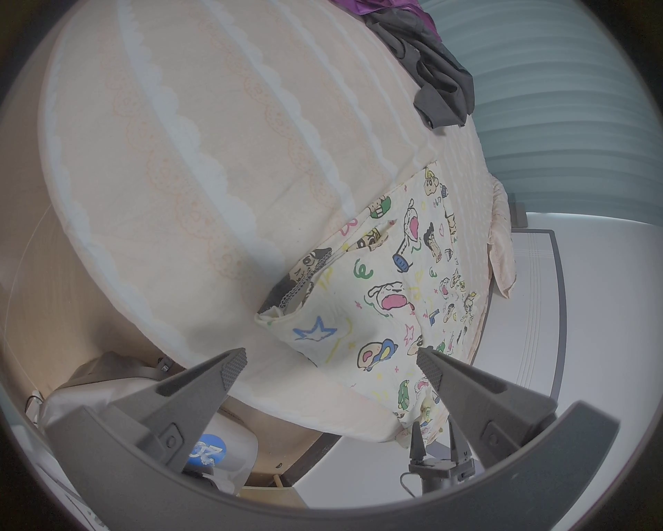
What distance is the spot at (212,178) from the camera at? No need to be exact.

8 centimetres

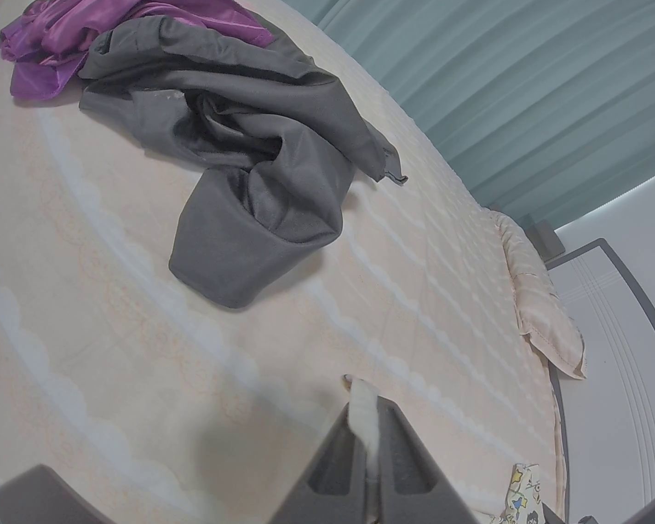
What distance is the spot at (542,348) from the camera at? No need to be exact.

49 centimetres

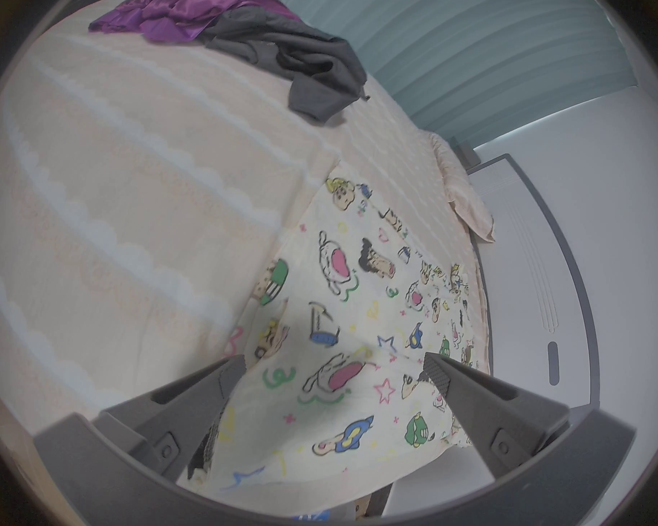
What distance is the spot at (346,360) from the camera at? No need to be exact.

14 centimetres

